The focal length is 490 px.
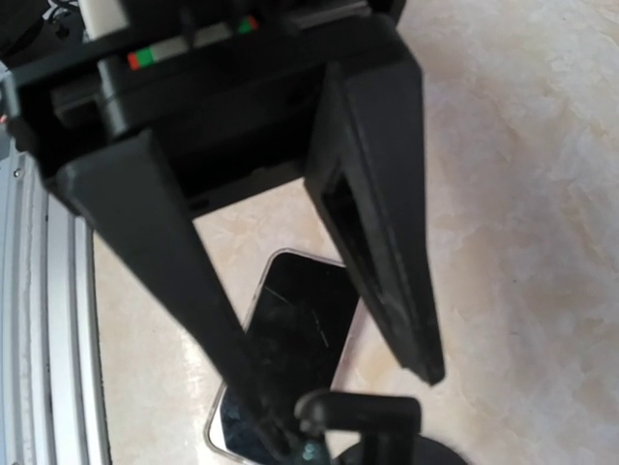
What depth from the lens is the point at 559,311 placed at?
0.31m

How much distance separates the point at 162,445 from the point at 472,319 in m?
0.23

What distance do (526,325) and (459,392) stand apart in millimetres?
64

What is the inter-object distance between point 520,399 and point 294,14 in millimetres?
284

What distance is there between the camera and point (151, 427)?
33.1 cm

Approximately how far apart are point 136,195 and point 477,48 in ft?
1.30

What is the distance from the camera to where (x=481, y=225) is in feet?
1.14

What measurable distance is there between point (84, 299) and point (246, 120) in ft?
1.07

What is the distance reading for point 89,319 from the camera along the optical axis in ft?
1.22

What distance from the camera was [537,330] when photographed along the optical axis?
0.31 m

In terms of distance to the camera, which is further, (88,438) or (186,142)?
(88,438)

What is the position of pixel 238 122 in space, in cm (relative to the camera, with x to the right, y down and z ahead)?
(-1.5, -2.5, 10.8)

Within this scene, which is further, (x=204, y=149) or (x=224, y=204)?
(x=224, y=204)

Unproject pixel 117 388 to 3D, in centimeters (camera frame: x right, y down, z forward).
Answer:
(-14.0, 11.7, 34.6)

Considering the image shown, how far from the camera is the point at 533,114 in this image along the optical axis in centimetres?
37.3

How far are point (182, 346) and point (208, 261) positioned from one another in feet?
0.90

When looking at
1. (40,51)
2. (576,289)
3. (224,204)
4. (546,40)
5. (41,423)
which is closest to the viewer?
(224,204)

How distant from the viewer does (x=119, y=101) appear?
94 mm

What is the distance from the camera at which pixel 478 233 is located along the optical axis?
34.4cm

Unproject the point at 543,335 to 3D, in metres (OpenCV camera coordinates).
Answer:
(0.160, 0.069, 0.308)

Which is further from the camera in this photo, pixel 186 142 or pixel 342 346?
pixel 342 346

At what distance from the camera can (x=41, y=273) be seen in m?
0.40

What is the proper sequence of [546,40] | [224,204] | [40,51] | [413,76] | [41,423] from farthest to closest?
[40,51], [546,40], [41,423], [224,204], [413,76]
